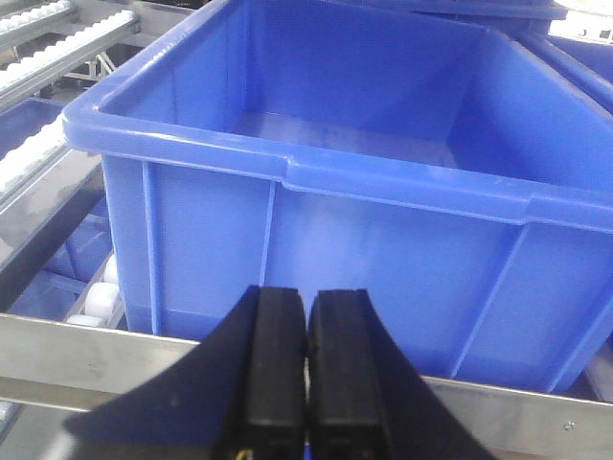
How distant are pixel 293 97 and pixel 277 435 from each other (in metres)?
0.64

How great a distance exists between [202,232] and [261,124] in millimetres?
410

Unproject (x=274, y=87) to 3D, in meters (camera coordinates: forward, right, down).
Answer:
(0.678, -0.029, -0.174)

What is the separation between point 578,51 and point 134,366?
25.20 inches

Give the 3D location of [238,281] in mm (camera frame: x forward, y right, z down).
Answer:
(297, -36, 45)

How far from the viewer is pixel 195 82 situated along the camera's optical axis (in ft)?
1.39

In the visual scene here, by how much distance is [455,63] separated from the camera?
64.9 cm

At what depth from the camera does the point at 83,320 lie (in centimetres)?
35.9

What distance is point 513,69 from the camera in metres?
0.52

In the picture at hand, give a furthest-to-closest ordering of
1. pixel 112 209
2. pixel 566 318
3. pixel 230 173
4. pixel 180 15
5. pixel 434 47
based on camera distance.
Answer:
pixel 180 15, pixel 434 47, pixel 566 318, pixel 112 209, pixel 230 173

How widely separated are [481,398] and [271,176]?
0.719 feet

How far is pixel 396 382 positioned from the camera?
0.08 meters

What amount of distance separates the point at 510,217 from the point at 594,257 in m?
0.07

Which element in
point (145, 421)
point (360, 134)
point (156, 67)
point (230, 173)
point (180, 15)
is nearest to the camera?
point (145, 421)

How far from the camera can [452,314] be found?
30.0 centimetres

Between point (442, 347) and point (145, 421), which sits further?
point (442, 347)

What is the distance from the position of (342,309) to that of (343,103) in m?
0.61

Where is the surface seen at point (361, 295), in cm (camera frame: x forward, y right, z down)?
(11.4, 1.6, 2.1)

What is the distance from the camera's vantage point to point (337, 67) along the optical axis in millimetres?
659

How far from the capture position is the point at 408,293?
0.29 meters

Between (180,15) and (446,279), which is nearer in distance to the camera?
(446,279)

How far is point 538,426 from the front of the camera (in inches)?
13.21

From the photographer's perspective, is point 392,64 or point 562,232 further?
point 392,64
